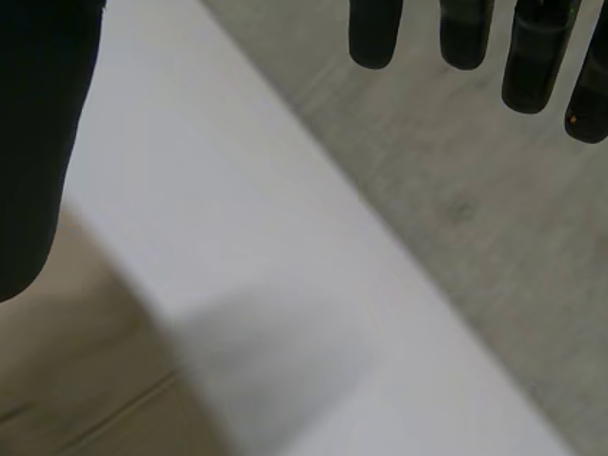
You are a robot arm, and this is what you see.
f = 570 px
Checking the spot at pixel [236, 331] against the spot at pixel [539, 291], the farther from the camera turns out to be the spot at pixel [539, 291].
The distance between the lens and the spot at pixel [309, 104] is 63 centimetres.
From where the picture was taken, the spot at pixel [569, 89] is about 50 centimetres away.
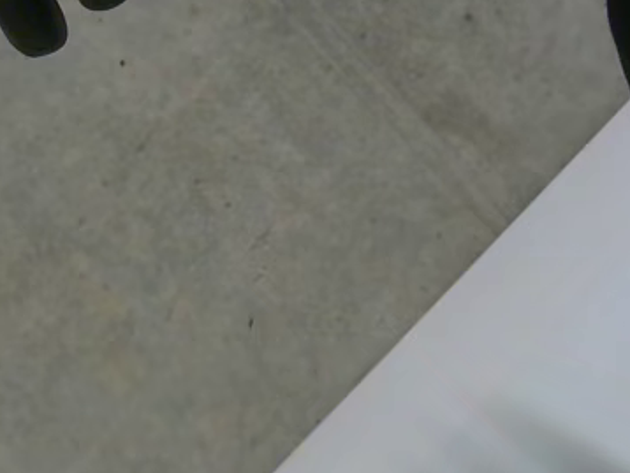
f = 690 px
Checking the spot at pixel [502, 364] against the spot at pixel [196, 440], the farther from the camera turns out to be the spot at pixel [196, 440].
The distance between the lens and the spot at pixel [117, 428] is 55 centimetres.
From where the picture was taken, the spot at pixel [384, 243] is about 58 centimetres away.
